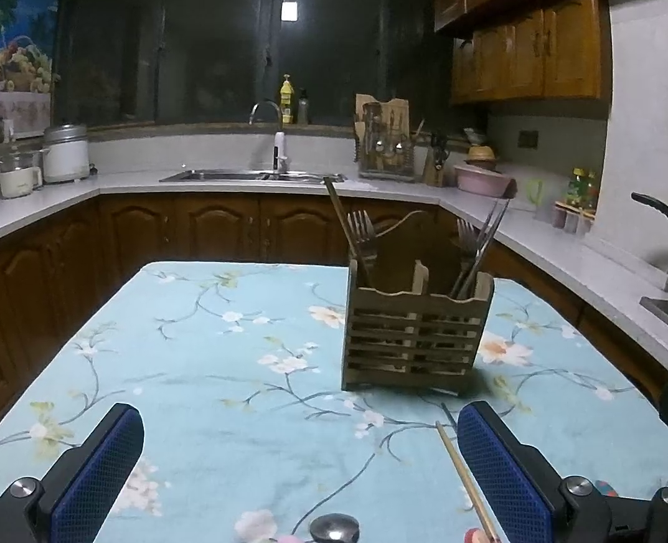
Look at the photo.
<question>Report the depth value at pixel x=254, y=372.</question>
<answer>Close to 41.1 cm.</answer>
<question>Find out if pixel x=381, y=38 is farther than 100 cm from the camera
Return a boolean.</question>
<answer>True</answer>
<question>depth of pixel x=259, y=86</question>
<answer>I'd say 195.1 cm.</answer>
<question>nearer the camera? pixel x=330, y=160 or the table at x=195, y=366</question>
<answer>The table at x=195, y=366 is closer to the camera.</answer>
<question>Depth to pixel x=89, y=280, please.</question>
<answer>The depth is 134.5 cm.</answer>
